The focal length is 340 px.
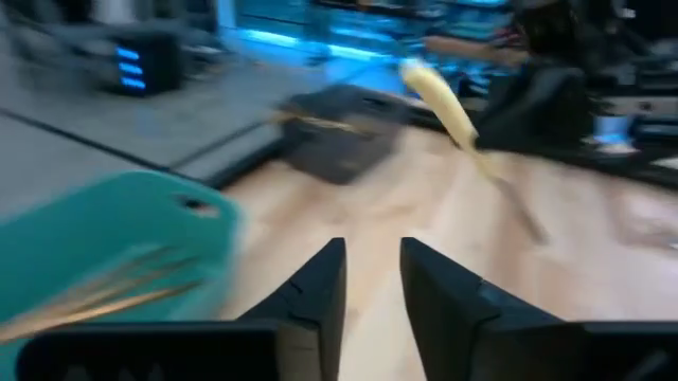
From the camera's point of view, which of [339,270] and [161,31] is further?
[161,31]

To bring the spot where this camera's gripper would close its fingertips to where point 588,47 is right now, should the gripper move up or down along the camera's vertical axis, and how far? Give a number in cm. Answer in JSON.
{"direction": "up", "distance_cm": 12.5}

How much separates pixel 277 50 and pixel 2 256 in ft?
14.821

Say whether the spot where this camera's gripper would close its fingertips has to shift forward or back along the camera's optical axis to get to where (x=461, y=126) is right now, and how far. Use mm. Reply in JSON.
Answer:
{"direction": "forward", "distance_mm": 129}

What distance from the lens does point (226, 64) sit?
12.942 ft

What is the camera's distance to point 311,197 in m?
0.440

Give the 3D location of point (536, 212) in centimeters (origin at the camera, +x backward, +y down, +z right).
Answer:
(-45.8, 2.5, 26.1)

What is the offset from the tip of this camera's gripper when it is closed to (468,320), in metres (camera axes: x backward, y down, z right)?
(0.048, 0.004, 0.013)

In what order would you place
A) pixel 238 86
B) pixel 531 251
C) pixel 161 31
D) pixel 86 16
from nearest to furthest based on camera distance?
pixel 531 251 → pixel 86 16 → pixel 161 31 → pixel 238 86

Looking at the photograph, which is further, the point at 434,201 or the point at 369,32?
the point at 369,32

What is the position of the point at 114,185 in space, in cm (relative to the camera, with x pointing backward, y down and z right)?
(-29.4, -0.7, -19.7)

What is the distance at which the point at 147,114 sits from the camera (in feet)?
8.668

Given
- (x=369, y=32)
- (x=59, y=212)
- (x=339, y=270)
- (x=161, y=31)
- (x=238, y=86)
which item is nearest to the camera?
(x=339, y=270)

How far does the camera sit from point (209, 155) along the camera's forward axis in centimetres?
219.5

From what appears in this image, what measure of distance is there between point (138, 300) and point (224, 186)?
0.659 ft

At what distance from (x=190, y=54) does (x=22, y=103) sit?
1.425 meters

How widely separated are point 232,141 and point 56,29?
4.954ft

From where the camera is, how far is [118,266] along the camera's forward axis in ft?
0.971

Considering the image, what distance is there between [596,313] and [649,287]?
9.1 centimetres

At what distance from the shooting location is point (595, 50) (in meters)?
0.242

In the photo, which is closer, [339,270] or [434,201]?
[339,270]

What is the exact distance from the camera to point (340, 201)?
1.433ft

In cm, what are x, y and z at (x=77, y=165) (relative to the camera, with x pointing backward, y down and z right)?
(-195.5, -16.3, -152.3)

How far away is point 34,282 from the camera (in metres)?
0.256

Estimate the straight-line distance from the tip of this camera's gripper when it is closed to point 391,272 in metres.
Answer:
0.242

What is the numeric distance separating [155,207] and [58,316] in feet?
0.388

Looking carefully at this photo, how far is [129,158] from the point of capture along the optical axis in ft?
6.833
